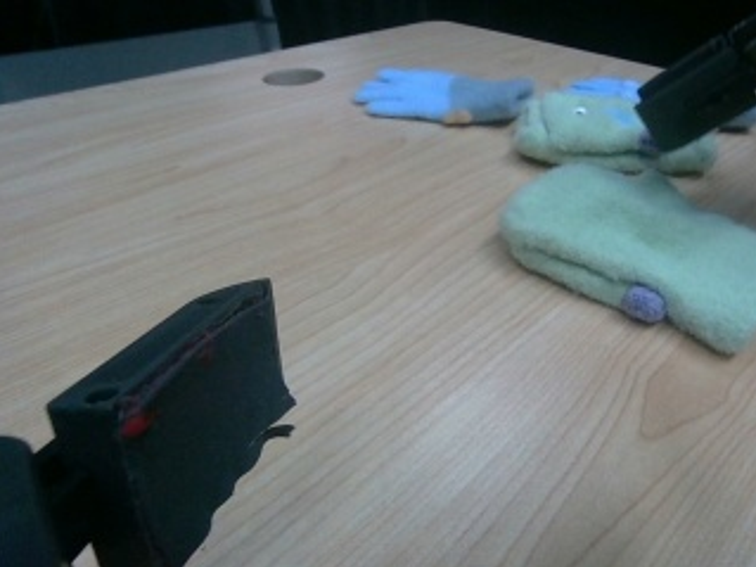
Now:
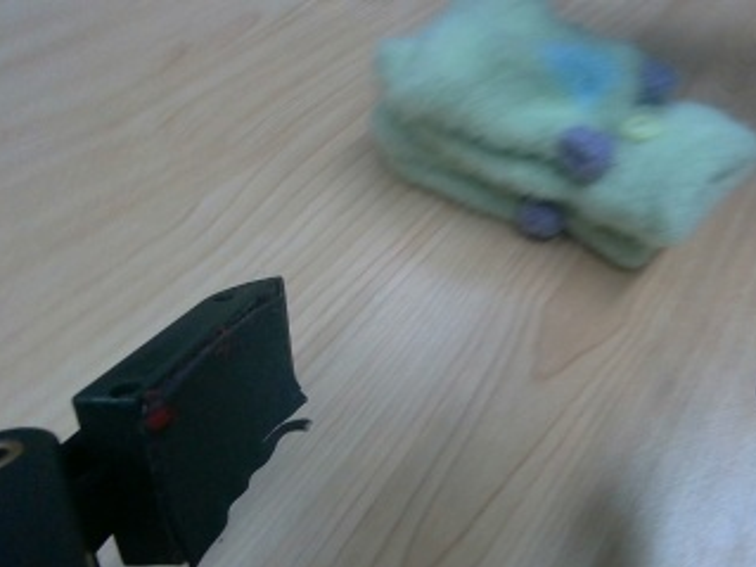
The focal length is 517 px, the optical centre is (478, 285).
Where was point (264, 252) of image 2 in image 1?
[404, 311]
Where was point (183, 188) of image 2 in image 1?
[342, 258]
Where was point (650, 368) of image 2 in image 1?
[753, 443]
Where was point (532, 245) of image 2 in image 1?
[637, 328]
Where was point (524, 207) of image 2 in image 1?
[629, 296]
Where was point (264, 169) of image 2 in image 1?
[406, 249]
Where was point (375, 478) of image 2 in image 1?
[495, 502]
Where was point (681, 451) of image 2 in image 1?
out of view
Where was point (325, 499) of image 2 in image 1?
[450, 514]
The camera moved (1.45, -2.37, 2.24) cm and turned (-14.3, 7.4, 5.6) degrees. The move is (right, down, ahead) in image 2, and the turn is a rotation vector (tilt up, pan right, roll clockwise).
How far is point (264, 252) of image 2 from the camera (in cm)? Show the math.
Same point in image 1: (404, 311)
Lens distortion: small
With the camera's turn undone = (404, 311) rotated by (14.3, -7.4, -5.6) degrees = (329, 190)
Shift in x = 329 - 264 = 65 px
Pixels from centre = 329 - 478 = -149 px
Depth = (focal length * move right - pixels from centre * move ahead) / shift = (517 * 1.45 - (-149) * 2.24) / 65 = (749.65 - (-333.76)) / 65 = 1083.41 / 65 = 16.7 cm
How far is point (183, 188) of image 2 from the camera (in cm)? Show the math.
Same point in image 1: (342, 258)
Lens distortion: small
With the camera's turn undone = (342, 258) rotated by (14.3, -7.4, -5.6) degrees = (251, 138)
Shift in x = 251 - 183 = 68 px
Pixels from centre = 251 - 478 = -227 px
Depth = (focal length * move right - pixels from centre * move ahead) / shift = (517 * 1.45 - (-227) * 2.24) / 68 = (749.65 - (-508.48)) / 68 = 1258.13 / 68 = 18.5 cm
